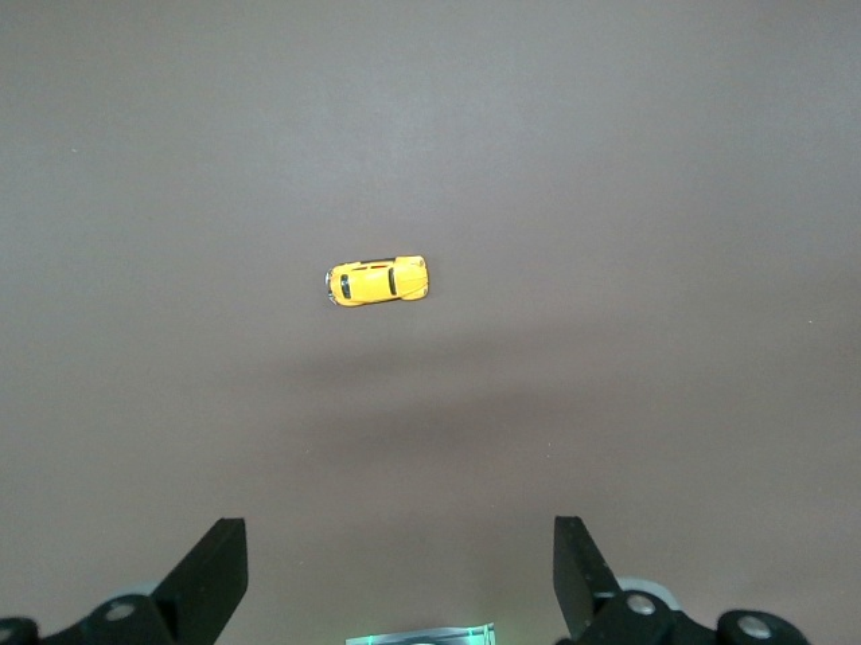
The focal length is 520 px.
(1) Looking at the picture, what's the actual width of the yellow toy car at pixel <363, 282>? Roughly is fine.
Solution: 5 cm
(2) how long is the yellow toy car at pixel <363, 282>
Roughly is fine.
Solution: 11 cm
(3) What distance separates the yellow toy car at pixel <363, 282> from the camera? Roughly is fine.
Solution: 56 cm
